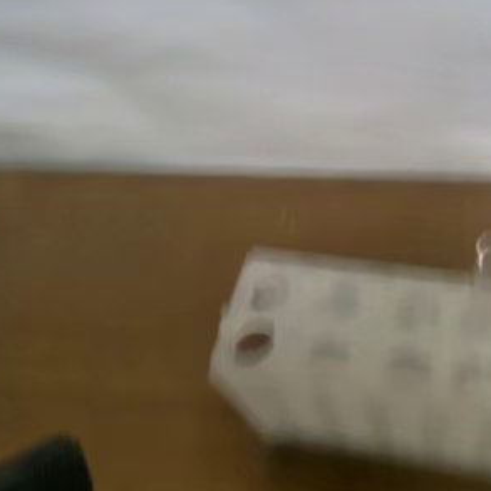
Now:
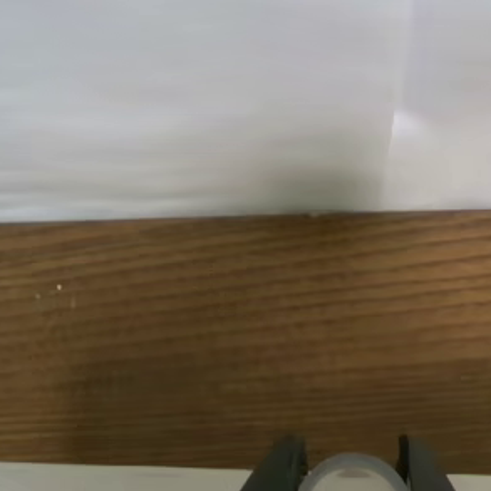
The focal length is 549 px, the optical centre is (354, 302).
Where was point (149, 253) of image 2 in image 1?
[344, 196]
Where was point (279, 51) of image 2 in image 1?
[450, 65]
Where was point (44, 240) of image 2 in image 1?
[276, 183]
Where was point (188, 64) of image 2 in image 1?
[393, 72]
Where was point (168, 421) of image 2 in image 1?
hidden
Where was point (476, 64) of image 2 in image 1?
out of view
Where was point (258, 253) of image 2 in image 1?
[417, 201]
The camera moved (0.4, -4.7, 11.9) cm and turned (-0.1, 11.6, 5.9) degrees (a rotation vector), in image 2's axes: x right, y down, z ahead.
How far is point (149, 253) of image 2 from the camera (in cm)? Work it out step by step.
In image 1: (344, 196)
Lens distortion: small
Without the rotation = (344, 196) rotated by (0.1, -11.6, -5.9) degrees = (220, 200)
Disparity in x = 220 − 149 = 71 px
Pixels from centre = 220 − 354 = -134 px
Depth = (focal length × move right − pixels from centre × move ahead) / disparity = (549 × 0.4 − (-134) × 11.9) / 71 = (219.6 − (-1594.6)) / 71 = 1814.2 / 71 = 25.6 cm
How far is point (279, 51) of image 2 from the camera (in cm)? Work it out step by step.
In image 1: (450, 65)
Lens distortion: small
Without the rotation = (450, 65) rotated by (0.1, -11.6, -5.9) degrees = (314, 63)
Disparity in x = 314 − 279 = 35 px
Pixels from centre = 314 − 354 = -40 px
Depth = (focal length × move right − pixels from centre × move ahead) / disparity = (549 × 0.4 − (-40) × 11.9) / 35 = (219.6 − (-476)) / 35 = 695.6 / 35 = 19.9 cm
